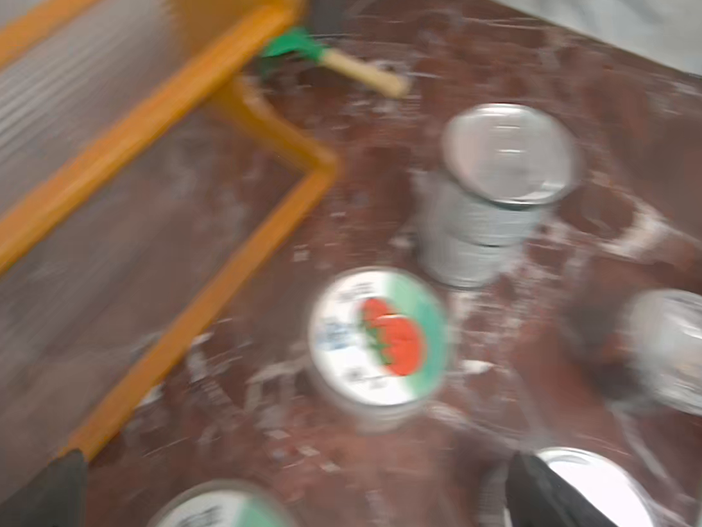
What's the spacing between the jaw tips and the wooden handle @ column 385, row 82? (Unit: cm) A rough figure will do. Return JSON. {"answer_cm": 41}
